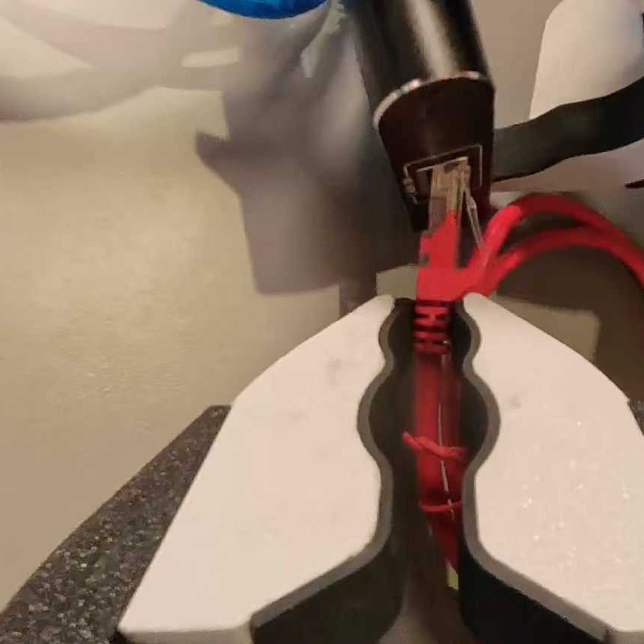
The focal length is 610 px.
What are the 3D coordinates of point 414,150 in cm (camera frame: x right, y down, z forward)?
(1.8, -3.2, 11.4)

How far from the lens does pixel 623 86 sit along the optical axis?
0.15 meters

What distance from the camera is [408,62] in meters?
0.10

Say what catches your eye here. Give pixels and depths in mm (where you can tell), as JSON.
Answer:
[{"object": "plug", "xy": [445, 205], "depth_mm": 122}, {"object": "red cord", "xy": [432, 416]}]

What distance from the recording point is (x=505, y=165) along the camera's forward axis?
0.16 m

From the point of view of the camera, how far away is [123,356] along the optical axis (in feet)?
0.47

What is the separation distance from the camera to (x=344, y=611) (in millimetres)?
68

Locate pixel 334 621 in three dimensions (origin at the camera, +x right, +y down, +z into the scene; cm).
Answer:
(0.2, 3.4, 6.8)

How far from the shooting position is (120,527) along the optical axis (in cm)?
7.9

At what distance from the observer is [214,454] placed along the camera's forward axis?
3.47 inches

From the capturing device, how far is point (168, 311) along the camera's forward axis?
14.9cm
